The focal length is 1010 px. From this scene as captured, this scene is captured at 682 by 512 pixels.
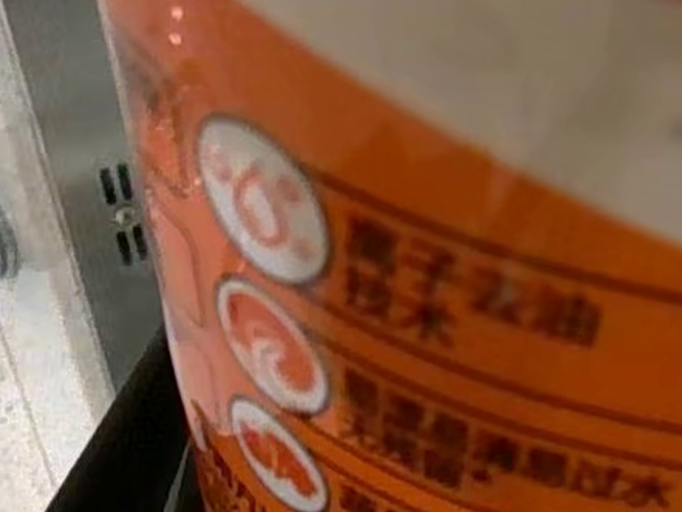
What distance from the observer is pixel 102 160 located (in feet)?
1.40

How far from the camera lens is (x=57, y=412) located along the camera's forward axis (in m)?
0.54

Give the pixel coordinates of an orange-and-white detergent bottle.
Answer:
(549,268)

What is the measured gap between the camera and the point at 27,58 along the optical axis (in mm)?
402

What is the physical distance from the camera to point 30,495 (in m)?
0.60

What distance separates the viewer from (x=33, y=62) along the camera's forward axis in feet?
1.32
